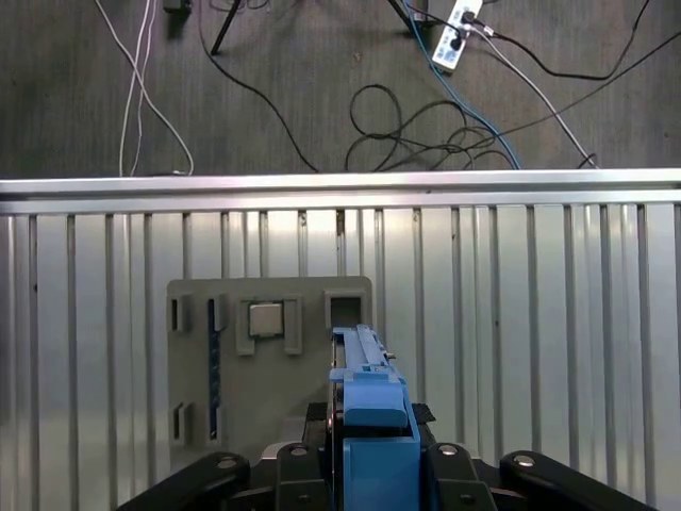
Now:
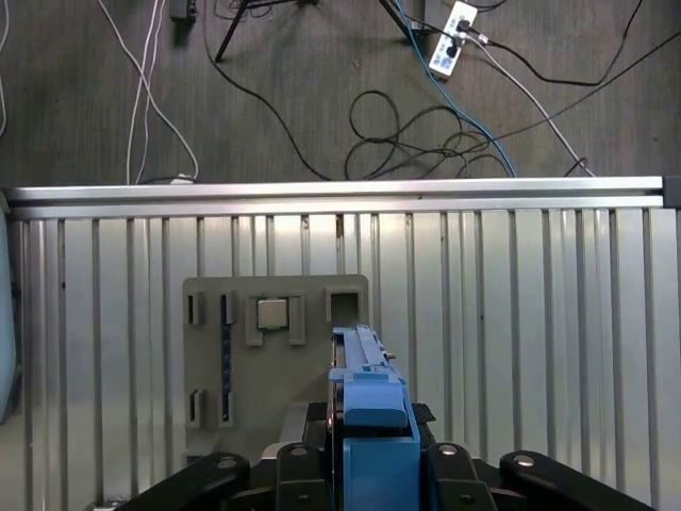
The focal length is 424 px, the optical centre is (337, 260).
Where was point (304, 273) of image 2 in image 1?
[301, 274]
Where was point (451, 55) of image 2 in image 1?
[455, 48]
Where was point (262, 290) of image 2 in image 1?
[254, 293]
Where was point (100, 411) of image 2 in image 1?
[76, 427]
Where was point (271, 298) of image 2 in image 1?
[265, 302]
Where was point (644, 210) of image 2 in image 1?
[675, 205]
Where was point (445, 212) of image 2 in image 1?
[457, 207]
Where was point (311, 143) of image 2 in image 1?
[310, 139]
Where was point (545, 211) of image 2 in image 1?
[567, 206]
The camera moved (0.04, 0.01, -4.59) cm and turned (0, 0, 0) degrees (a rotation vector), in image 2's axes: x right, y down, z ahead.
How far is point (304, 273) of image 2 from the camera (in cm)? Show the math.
Match in image 1: (301, 274)
Lens distortion: small
Without the rotation = (301, 274) rotated by (0, 0, 0) degrees = (301, 274)
Disparity in x = 301 - 304 = -3 px, too small to triangulate
Estimated depth ≈ 48.4 cm
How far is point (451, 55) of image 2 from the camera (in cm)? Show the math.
Match in image 1: (455, 48)
Lens distortion: small
Without the rotation = (455, 48) rotated by (0, 0, 0) degrees = (455, 48)
Disparity in y = 48 - 55 = -7 px, too small to triangulate
Estimated depth ≈ 132.6 cm
